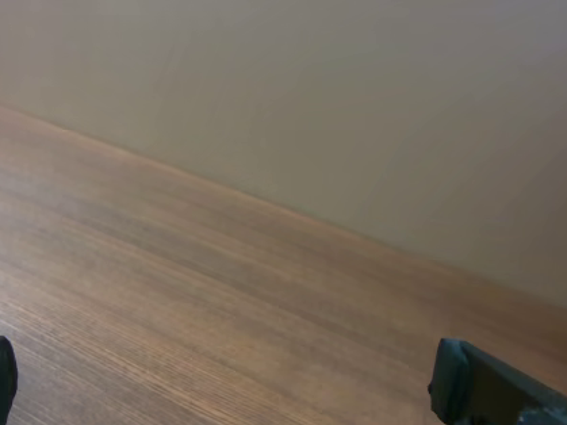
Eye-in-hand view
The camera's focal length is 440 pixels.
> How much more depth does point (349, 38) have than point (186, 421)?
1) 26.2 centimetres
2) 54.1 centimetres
1
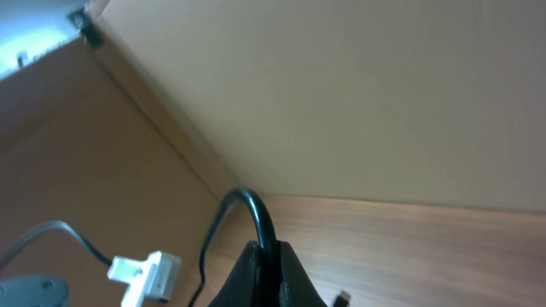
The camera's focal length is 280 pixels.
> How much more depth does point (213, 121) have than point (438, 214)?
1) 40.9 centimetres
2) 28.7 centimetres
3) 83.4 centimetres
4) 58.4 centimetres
2
